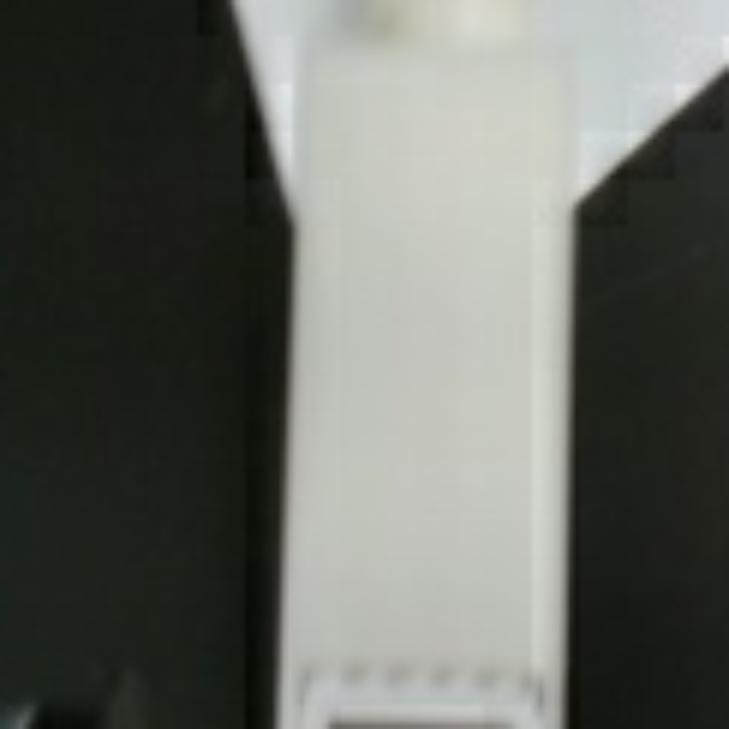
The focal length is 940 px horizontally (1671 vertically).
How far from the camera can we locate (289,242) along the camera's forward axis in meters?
0.134

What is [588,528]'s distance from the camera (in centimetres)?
12.5

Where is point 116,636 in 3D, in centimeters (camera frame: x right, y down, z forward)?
(-3.3, 2.1, 13.7)

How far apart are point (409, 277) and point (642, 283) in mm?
41

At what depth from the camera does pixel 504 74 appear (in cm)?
9.9

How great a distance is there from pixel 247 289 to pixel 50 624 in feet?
0.121

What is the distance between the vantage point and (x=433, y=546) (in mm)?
99

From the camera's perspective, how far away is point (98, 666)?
13.7cm

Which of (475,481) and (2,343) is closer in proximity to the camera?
(475,481)

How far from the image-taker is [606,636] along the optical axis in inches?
4.91

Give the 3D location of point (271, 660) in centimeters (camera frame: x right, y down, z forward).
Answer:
(-1.2, 2.2, 13.3)

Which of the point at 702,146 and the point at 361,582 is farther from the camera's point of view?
the point at 702,146

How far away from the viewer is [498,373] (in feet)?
0.323

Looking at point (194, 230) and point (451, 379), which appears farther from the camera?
point (194, 230)

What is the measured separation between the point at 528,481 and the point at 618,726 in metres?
0.037

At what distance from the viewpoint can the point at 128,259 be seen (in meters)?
0.138

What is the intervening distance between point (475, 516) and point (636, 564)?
0.036m

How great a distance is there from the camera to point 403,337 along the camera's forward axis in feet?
0.330

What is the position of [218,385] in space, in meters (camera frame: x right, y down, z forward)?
(-0.020, 0.002, 0.135)
